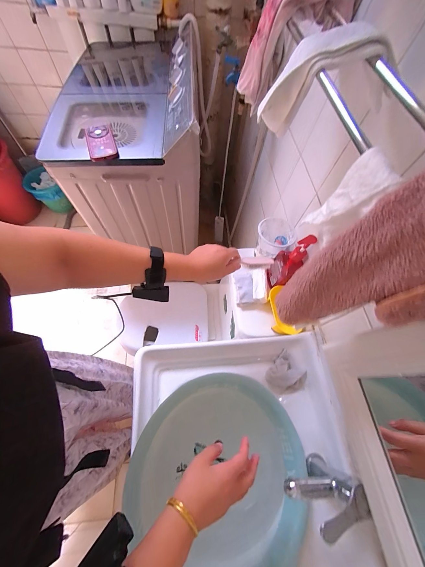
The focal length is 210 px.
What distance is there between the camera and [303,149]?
0.618 meters

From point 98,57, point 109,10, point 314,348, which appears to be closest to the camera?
point 314,348

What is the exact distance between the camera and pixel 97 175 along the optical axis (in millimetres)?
714

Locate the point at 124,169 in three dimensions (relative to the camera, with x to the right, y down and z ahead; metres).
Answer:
(-0.288, -0.373, 0.700)

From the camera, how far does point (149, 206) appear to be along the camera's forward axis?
0.858 meters

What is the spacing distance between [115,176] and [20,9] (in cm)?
131.9

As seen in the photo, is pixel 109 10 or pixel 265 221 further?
pixel 109 10

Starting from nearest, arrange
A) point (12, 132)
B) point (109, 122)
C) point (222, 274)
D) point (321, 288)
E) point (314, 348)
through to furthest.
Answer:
point (321, 288) → point (222, 274) → point (314, 348) → point (109, 122) → point (12, 132)

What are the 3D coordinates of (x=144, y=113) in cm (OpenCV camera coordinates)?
(-26.4, -65.9, 82.5)

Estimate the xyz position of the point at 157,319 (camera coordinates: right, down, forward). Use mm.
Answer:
(-241, 159, 939)

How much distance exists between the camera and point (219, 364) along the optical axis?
597mm

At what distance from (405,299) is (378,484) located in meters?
0.474

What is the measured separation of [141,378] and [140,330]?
1.345 ft

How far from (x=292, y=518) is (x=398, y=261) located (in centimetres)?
60.1

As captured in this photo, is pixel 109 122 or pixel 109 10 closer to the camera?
pixel 109 122

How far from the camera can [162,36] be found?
107.9 centimetres

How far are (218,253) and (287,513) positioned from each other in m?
0.584

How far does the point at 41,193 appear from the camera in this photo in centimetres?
160.3

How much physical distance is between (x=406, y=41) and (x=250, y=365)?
68.8cm

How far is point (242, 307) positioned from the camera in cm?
69.6

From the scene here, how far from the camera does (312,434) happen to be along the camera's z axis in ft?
1.702

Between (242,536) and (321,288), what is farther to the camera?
(242,536)

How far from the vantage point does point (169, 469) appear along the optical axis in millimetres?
531
